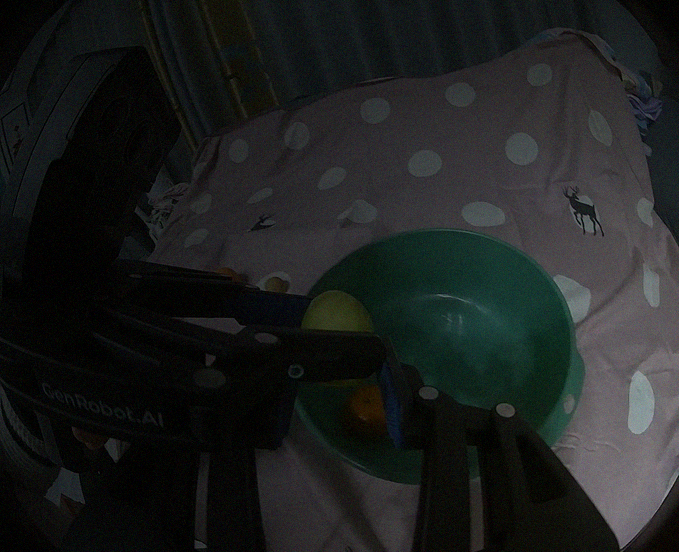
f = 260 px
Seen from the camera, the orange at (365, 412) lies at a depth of 6.6 inches.
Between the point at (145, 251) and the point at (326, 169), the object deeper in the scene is the point at (145, 251).
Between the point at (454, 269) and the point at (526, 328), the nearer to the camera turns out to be the point at (526, 328).
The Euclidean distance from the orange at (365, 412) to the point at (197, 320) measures 11.7 inches.
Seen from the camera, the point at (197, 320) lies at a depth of 13.7 inches.
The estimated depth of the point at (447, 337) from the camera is 9.0 inches.
